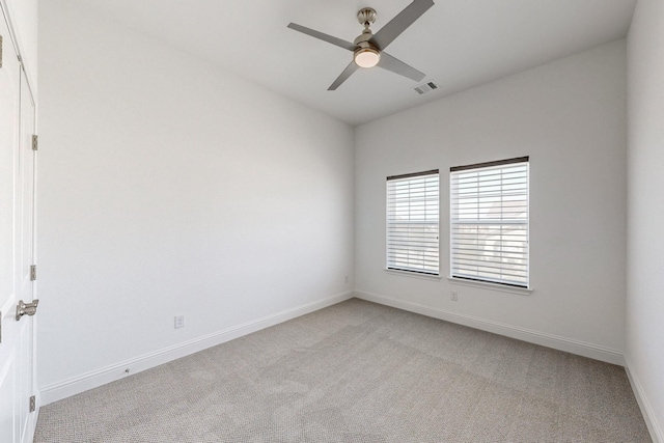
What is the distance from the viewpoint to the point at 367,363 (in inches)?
104

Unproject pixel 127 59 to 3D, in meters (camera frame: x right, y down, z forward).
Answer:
(-1.80, -1.42, 2.46)

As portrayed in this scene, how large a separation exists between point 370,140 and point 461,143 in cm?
149

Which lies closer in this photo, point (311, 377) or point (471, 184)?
point (311, 377)

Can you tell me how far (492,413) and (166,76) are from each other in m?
3.94

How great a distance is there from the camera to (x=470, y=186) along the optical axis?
11.7 feet

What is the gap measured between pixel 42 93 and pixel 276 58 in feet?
6.36

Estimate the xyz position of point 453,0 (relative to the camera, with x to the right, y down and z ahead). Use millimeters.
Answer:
(937, -1698, 2148)

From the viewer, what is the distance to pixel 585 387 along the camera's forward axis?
2238 mm

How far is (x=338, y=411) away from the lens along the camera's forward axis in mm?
1980

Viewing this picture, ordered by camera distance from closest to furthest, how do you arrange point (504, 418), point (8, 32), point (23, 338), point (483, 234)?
point (8, 32), point (23, 338), point (504, 418), point (483, 234)

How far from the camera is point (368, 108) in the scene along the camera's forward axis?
4141mm

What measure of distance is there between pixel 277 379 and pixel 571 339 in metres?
2.91

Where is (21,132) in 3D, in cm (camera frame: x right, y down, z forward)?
(-161, -46, 145)

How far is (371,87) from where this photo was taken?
3525 millimetres

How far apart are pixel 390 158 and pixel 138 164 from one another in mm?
3264

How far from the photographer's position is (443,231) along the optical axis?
12.4 ft

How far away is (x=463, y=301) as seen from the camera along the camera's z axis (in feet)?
11.7

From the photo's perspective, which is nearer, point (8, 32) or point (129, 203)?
point (8, 32)

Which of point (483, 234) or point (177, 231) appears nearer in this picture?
point (177, 231)

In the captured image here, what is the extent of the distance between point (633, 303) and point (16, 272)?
412cm

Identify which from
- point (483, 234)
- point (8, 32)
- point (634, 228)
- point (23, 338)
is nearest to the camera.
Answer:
point (8, 32)

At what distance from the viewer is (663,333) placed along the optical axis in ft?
5.28
